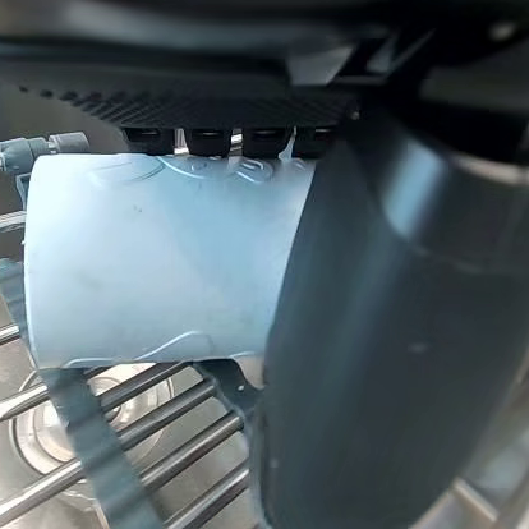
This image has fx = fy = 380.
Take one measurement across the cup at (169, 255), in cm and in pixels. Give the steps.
Actual size ≈ 4.8 cm
Edges: (169, 156), (169, 362)
Size in pixels = 362 - 156 = 206 px
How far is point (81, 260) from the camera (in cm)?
7.6
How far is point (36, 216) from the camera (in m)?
0.08
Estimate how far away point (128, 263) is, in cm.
7.7
